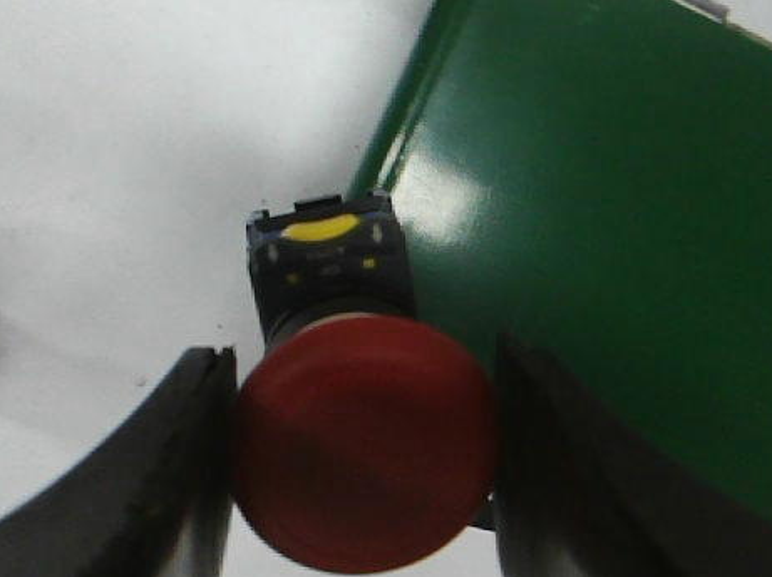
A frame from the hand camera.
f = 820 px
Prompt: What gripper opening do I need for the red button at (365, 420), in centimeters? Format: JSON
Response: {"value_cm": 3.6}

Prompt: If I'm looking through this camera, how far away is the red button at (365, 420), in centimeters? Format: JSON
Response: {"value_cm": 11.0}

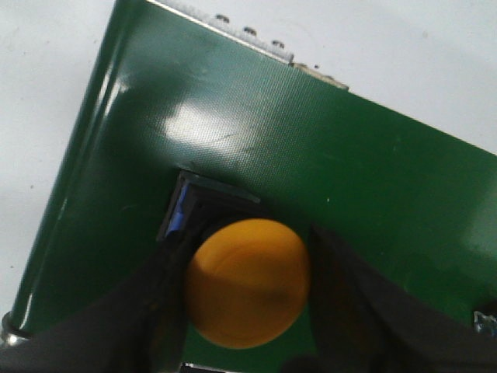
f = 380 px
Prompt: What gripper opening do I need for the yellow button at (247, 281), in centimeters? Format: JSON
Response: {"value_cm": 3.7}

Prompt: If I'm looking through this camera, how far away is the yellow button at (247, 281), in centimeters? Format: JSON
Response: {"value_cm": 10.9}

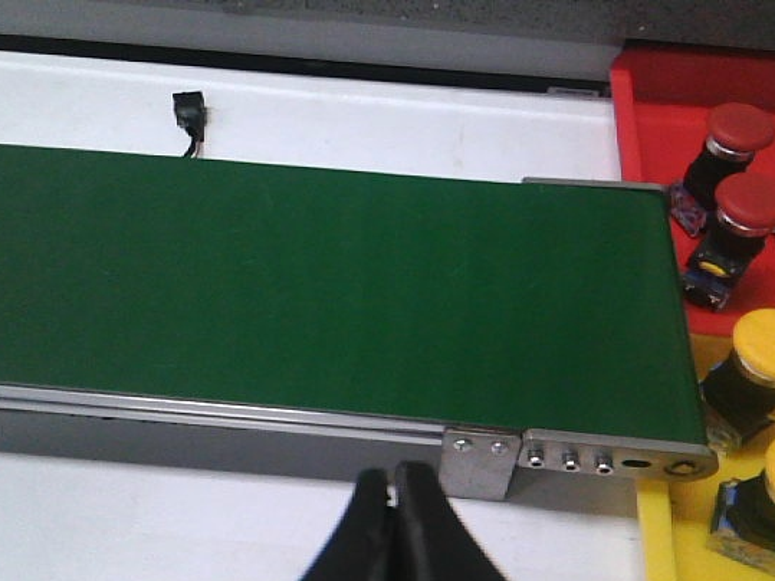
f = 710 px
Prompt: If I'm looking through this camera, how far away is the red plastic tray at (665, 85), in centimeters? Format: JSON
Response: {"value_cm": 51.5}

